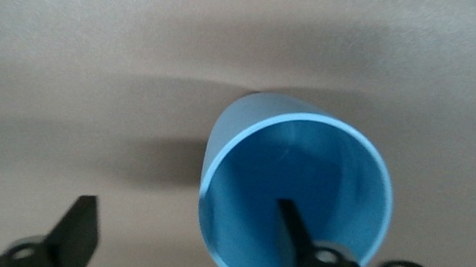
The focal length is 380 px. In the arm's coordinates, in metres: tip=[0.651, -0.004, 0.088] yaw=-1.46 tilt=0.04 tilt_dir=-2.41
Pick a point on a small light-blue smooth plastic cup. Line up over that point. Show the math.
Small light-blue smooth plastic cup: at (277, 147)
Going straight down, the gripper lands at: (191, 158)
Gap right in the image ≈ 0.058 m
Gap up in the image ≈ 0.007 m
Image right, in the arm's axes = (cos(yaw), sin(yaw)) = (cos(-1.46), sin(-1.46)) = (0.111, -0.994)
Image up, in the arm's axes = (-sin(yaw), cos(yaw)) = (0.994, 0.111)
Move = gap right * image right + gap up * image up = 0.058 * (0.111, -0.994) + 0.007 * (0.994, 0.111) = (0.013, -0.057) m
Target = tip + move = (0.651, -0.004) + (0.013, -0.057) = (0.664, -0.061) m
Distance to move = sqrt(0.013^2 + (-0.057)^2) = 0.058 m
Lined up before moving (within 0.02 m)? 0.058 >= 0.02, so no
